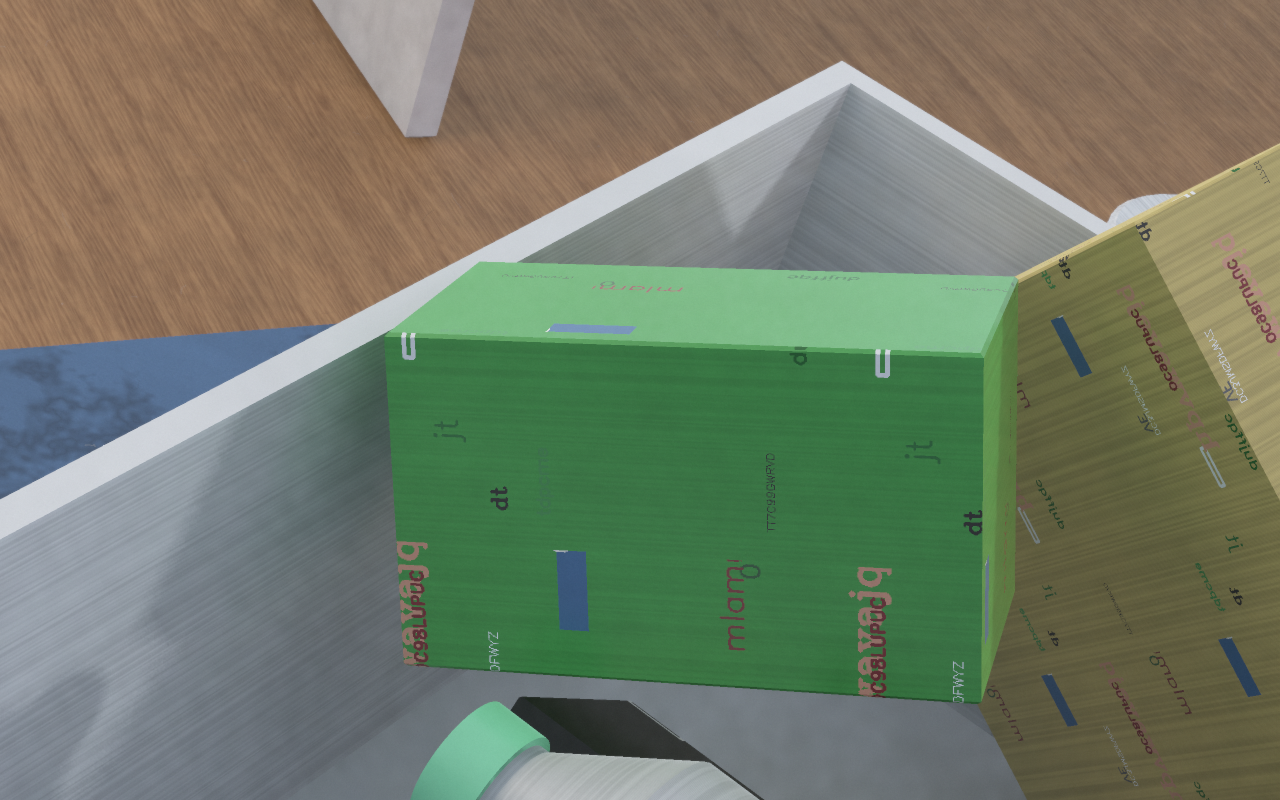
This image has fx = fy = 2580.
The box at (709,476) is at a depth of 21 inches.
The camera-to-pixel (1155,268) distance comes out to 21 inches.
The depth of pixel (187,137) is 83 inches.
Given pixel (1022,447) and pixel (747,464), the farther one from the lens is pixel (1022,447).
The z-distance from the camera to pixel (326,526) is 24 inches.
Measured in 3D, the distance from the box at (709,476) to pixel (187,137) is 65 inches.
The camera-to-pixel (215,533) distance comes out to 22 inches.
